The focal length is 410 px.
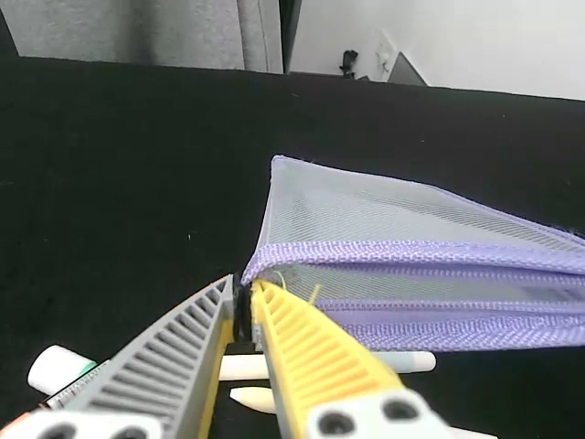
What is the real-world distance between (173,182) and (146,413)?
0.888 feet

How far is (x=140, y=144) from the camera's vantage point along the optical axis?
362 millimetres

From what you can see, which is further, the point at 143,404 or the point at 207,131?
the point at 207,131

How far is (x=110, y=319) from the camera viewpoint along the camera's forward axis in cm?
24.5

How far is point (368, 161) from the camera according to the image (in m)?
0.386

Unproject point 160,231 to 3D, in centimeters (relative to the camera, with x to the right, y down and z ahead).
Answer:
(-8.7, 1.3, 29.6)

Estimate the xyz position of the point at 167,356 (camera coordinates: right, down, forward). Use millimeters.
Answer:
(-26, 32, 94)

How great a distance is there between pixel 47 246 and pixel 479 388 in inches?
11.12

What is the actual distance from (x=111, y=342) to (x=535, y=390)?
0.812 ft

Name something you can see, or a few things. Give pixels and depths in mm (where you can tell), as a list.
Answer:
- white-capped marker (53, 366): 204 mm
- white pen (407, 362)

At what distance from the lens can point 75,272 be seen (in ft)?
0.871

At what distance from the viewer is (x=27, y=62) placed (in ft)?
1.421

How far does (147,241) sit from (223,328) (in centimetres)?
19.0

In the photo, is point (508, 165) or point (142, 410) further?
point (508, 165)

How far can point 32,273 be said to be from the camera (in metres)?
0.261

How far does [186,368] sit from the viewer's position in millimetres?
92

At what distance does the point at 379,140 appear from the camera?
41.3cm

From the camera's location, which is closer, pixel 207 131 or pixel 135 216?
pixel 135 216
